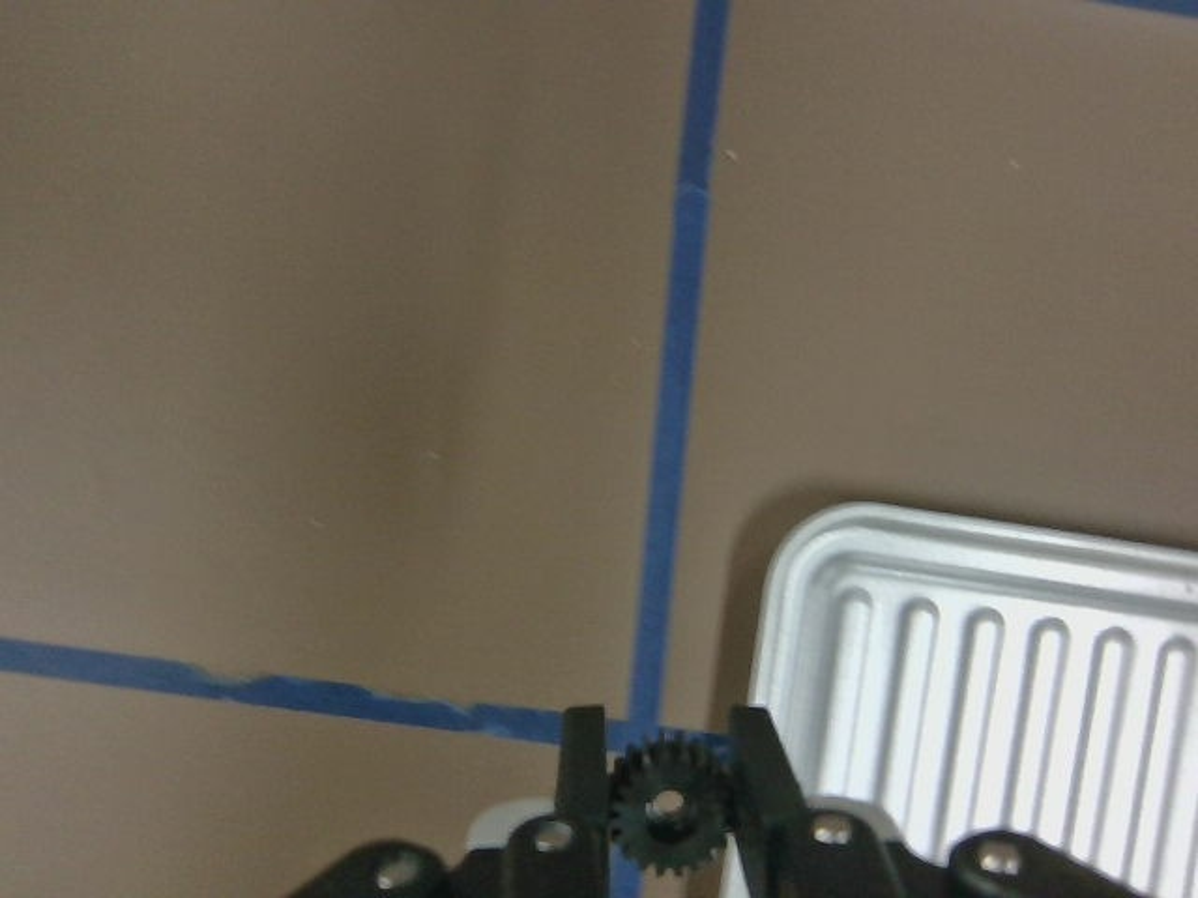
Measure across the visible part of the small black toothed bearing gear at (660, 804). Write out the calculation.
Actual size ≈ 1.7 cm
Edge pixels: (611, 804), (727, 804)
Apparent size = 727 − 611 = 116 px
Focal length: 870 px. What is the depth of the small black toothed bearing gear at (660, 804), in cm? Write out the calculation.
Distance from the camera = focal length × actual size ÷ apparent size = 870 × 1.7 ÷ 116 = 12.8 cm
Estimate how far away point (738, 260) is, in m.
0.256
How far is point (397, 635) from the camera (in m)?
0.257
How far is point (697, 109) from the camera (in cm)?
25.4
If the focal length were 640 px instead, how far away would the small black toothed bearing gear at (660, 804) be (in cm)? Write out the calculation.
Distance from the camera = focal length × actual size ÷ apparent size = 640 × 1.7 ÷ 116 = 9.4 cm
